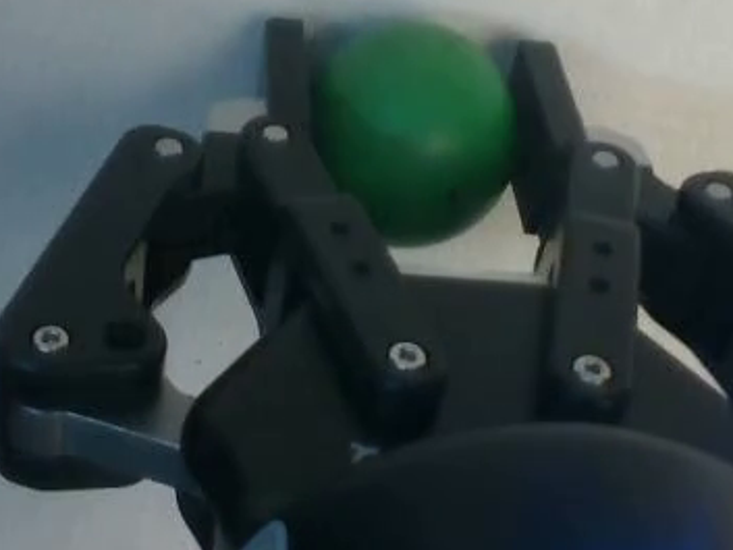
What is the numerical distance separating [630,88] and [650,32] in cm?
1.3

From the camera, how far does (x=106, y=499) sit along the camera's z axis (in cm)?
33.9

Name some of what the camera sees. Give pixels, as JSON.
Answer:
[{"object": "ball", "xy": [416, 127]}]

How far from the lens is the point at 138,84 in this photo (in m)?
0.26

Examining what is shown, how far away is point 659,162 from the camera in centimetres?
28.5

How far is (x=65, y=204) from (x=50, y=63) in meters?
0.04

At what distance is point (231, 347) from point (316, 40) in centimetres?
8.6

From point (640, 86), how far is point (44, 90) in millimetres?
125

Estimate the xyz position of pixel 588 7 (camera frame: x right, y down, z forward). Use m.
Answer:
(0.044, -0.054, 0.259)

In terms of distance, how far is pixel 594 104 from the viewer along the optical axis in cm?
27.4

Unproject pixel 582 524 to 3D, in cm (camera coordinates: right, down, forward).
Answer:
(1.9, 2.2, 11.3)

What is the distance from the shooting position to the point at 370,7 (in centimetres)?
25.5

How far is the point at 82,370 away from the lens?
14.9 centimetres

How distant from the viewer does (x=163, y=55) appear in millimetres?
257

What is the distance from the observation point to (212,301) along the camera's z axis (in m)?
0.30
